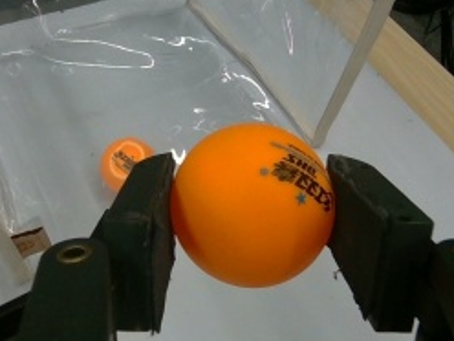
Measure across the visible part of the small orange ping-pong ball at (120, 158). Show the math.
Physical size: about 3.6 cm
Opposite edges: (103, 178), (139, 139)
Size in the image = sqrt((139 - 103)^2 + (178 - 139)^2) = 53 px
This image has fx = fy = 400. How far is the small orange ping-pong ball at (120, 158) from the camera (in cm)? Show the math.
Distance = focal length * physical size / size in the image = 400 * 3.6 / 53 = 27.2 cm
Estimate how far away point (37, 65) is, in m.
0.349
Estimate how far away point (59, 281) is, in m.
0.061
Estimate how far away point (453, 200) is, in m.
0.320
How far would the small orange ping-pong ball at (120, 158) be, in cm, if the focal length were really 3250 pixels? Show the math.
Distance = focal length * physical size / size in the image = 3250 * 3.6 / 53 = 220.8 cm
